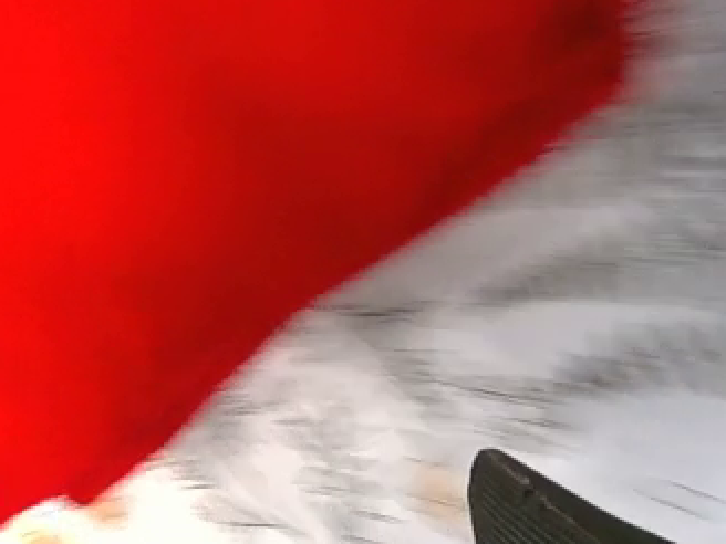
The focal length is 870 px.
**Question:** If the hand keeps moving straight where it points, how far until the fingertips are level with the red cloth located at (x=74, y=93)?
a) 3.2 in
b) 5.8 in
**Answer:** a

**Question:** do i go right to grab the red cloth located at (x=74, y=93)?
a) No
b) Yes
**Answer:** a

